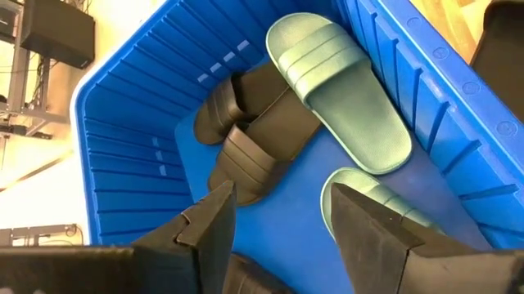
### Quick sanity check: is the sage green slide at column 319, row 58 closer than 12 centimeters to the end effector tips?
nope

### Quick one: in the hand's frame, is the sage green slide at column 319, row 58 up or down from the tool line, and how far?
5.0 centimeters up

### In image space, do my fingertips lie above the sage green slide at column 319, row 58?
nope

